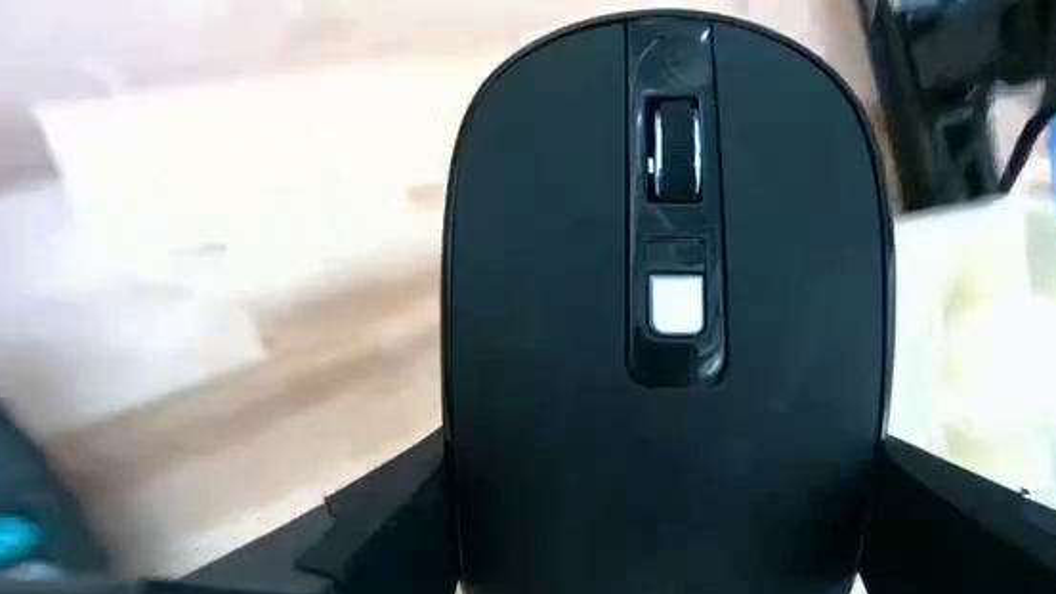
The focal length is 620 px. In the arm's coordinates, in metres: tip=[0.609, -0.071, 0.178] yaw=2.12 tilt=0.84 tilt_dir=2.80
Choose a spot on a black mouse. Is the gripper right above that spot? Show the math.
Black mouse: pixel (663, 325)
Spot straight below the gripper: (657, 457)
Offset right in the image ≈ -0.020 m
Offset up in the image ≈ 0.019 m
Image right, in the arm's axes = (cos(yaw), sin(yaw)) = (cos(2.12), sin(2.12)) = (-0.522, 0.853)
Image up, in the arm's axes = (-sin(yaw), cos(yaw)) = (-0.853, -0.522)
Move = offset right × image right + offset up × image up = -0.020 × (-0.522, 0.853) + 0.019 × (-0.853, -0.522) = (-0.006, -0.027) m
New position = tip + move = (0.609, -0.071) + (-0.006, -0.027) = (0.603, -0.098) m
Length of the move = √((-0.006)² + (-0.027)²) = 0.028 m
Lined up (within 0.02 m)? 0.028 ≥ 0.02, so no
